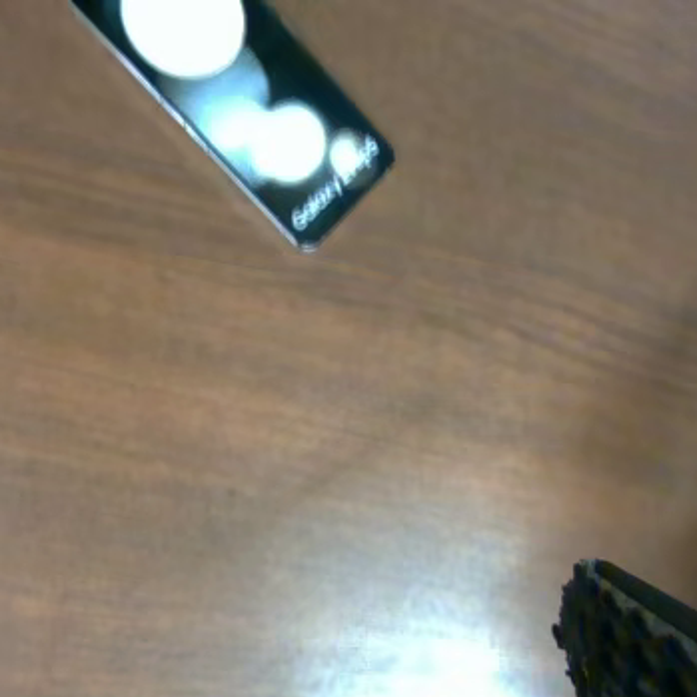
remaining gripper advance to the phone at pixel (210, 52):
259 mm.
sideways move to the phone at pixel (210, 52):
Left by 31 mm.
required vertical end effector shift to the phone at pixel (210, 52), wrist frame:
Up by 69 mm.
